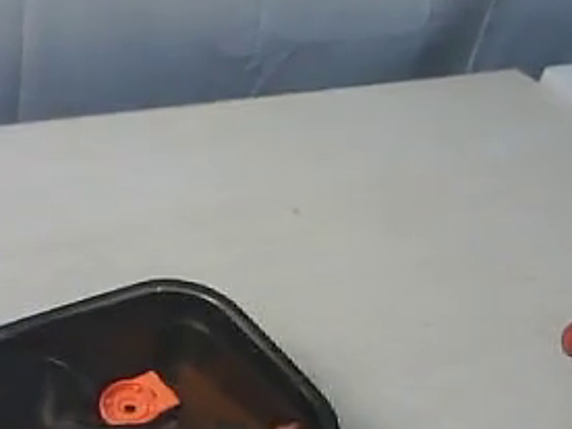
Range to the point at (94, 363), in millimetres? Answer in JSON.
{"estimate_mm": 544}
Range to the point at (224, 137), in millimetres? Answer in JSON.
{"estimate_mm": 888}
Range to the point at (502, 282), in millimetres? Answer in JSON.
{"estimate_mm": 784}
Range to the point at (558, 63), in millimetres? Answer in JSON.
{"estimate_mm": 1301}
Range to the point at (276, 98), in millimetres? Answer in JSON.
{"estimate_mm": 981}
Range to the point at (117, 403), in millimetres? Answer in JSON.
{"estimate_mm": 490}
